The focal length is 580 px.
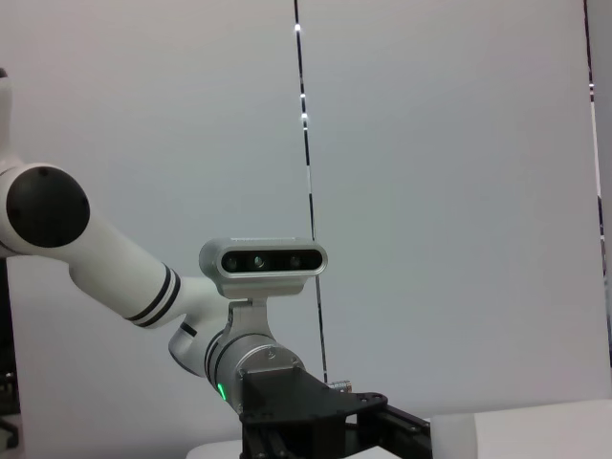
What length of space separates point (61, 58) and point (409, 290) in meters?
0.568

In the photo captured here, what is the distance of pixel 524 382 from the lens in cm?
82.4

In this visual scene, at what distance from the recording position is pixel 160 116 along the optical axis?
0.794 metres

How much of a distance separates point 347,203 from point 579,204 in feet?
1.058

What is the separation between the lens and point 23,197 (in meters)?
0.335

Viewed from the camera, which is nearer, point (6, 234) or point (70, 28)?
point (6, 234)

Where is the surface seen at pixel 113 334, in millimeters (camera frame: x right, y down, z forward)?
(-271, 140, 792)

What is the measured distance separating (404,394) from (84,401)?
17.28 inches

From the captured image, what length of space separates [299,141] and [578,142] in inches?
15.23

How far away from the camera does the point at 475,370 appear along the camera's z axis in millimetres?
823

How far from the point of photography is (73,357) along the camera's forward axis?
78.9 centimetres

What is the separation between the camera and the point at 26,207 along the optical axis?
33.5cm

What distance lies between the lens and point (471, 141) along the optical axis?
813 millimetres

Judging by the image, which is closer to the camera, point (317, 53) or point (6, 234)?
point (6, 234)

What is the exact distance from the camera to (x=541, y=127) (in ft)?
2.664

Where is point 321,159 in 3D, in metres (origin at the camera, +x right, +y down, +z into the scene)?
(0.013, -0.101, 0.813)

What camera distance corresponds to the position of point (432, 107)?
2.657 ft

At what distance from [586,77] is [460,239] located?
279 mm

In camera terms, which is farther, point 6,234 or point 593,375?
point 593,375

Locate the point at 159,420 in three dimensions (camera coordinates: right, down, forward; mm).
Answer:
(-210, 260, 801)

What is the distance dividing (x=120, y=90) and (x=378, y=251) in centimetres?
41.5
